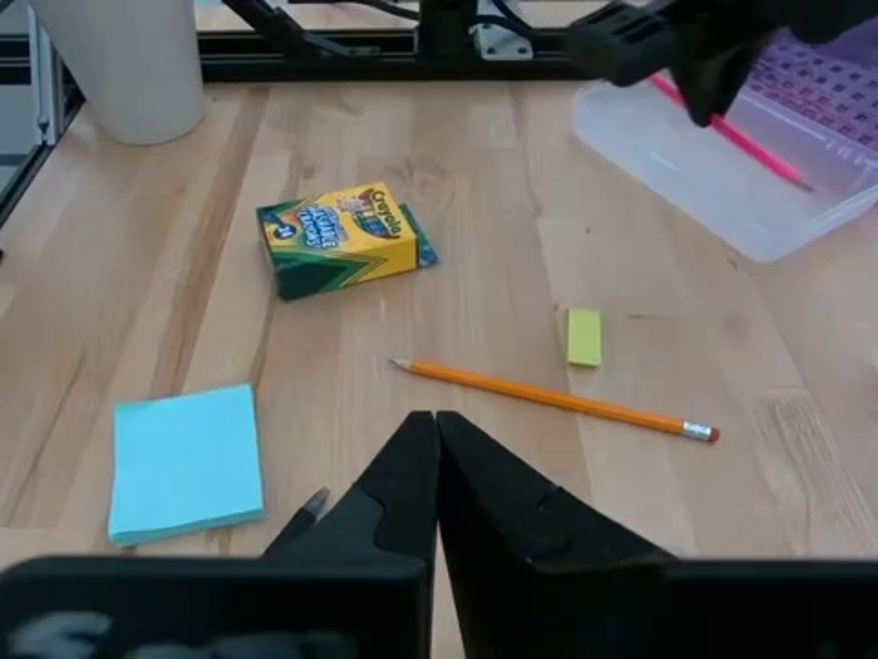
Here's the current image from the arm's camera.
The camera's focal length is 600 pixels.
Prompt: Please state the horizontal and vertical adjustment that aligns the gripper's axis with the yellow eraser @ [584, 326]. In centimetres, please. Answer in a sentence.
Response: To line the gripper up with the yellow eraser @ [584, 326] in its own frame, it should move 12.3 cm to the right and 7.3 cm down.

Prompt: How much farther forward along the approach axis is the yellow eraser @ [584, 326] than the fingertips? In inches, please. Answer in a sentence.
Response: The gripper's remaining advance to be level with the yellow eraser @ [584, 326] is 10.2 in.

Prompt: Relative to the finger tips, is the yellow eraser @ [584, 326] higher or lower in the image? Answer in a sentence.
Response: In the image, the yellow eraser @ [584, 326] appears higher than the finger tips.

